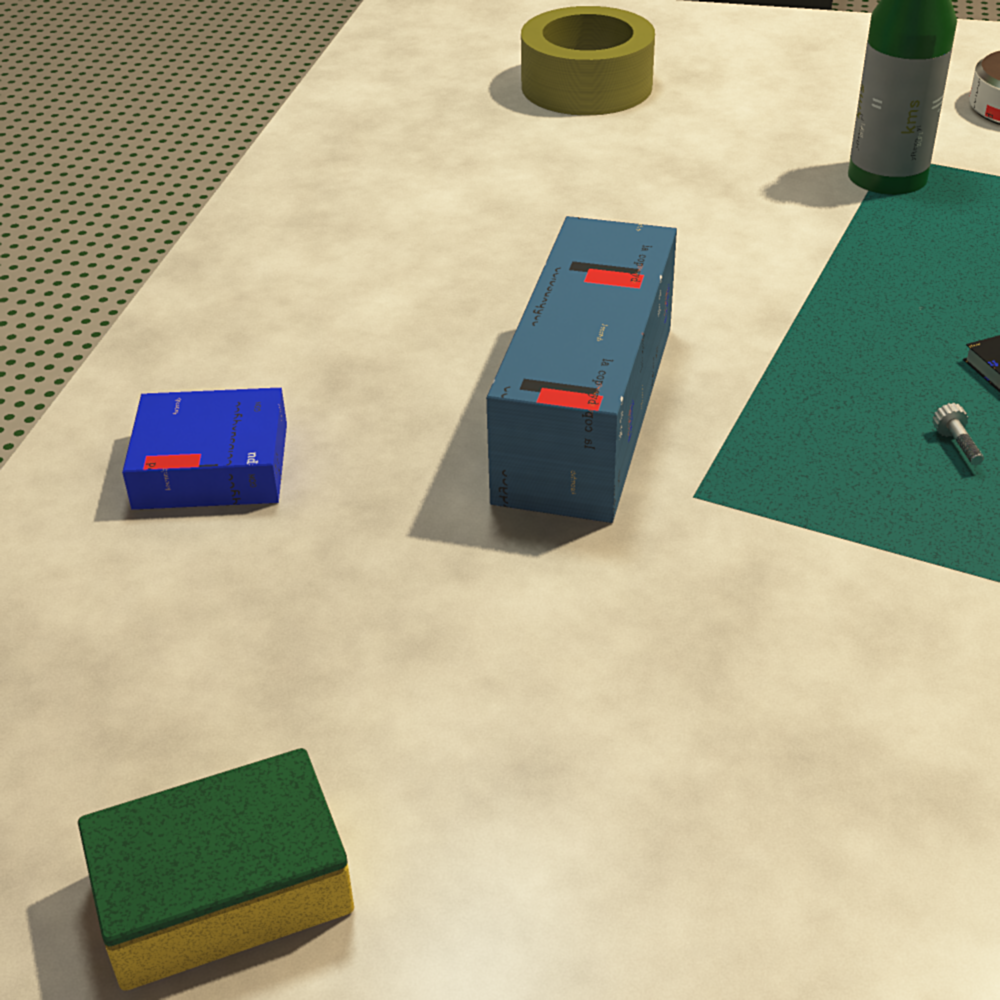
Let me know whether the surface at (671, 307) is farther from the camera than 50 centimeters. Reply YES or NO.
YES

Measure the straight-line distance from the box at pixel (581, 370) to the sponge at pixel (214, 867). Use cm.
33.6

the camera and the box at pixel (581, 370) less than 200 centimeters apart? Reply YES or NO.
YES

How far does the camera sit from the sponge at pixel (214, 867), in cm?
59.2

